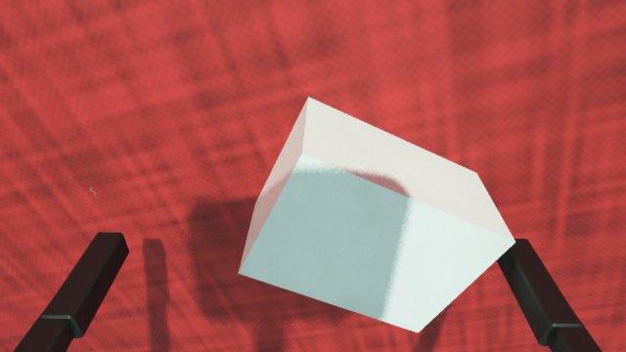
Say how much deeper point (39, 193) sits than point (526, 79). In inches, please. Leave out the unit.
1.1

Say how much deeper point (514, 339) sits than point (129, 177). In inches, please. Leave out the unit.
1.8

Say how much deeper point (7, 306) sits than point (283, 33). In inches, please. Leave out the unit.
2.8

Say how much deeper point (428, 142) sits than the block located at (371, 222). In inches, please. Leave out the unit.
0.9

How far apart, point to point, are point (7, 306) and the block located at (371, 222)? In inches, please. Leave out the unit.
7.0

